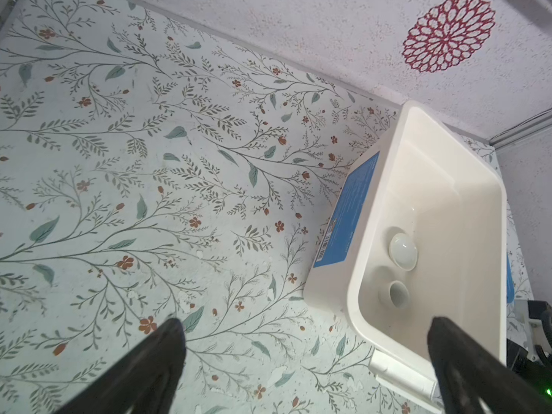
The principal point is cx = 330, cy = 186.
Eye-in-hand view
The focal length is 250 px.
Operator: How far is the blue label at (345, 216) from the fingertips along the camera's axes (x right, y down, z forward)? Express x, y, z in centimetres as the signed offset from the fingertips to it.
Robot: (5.5, -0.8, 30.0)
